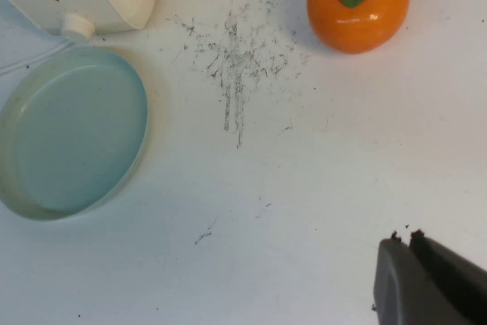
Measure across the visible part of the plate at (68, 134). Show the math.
True span ≈ 18.6 cm
Edge pixels: (2, 200), (136, 71)
Apparent span = √((136 - 2)² + (200 - 71)²) = 186 px
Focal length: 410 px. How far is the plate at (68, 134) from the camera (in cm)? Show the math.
Distance from the camera = focal length · true span / apparent span = 410 · 18.6 / 186 = 41.0 cm
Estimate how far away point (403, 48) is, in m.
0.351
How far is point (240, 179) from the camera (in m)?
0.359
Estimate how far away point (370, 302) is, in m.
0.295
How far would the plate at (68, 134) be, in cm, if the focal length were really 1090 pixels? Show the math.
Distance from the camera = focal length · true span / apparent span = 1090 · 18.6 / 186 = 109.0 cm
